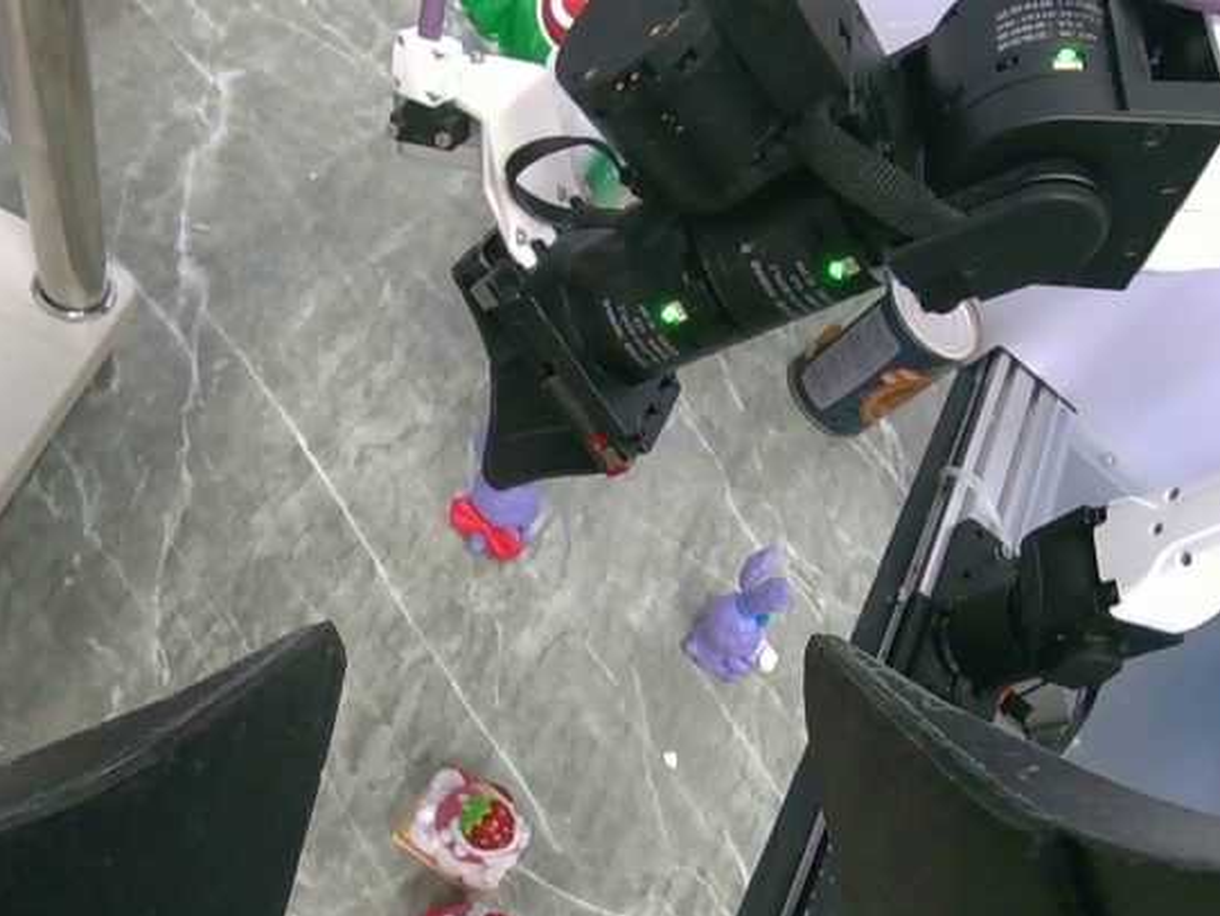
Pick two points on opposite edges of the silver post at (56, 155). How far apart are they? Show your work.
Actual size ~ 2.4 cm
Endpoints: (17, 161), (95, 150)
Size in the image = sqrt((95 - 17)**2 + (161 - 150)**2) = 79 px
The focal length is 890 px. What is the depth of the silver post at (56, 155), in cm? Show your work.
Depth = focal length * actual size / size in the image = 890 * 2.4 / 79 = 27.0 cm
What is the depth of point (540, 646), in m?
0.473
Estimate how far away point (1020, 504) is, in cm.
69.0
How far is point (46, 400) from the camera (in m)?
0.347
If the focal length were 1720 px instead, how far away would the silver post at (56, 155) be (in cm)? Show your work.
Depth = focal length * actual size / size in the image = 1720 * 2.4 / 79 = 52.3 cm
